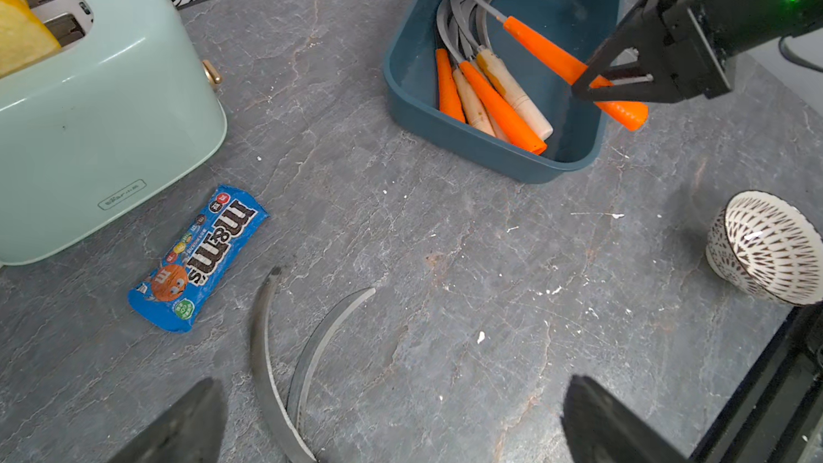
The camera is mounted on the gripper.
Distance from the fingertips to the held sickle seen at (x=542, y=54): 31.8 cm.
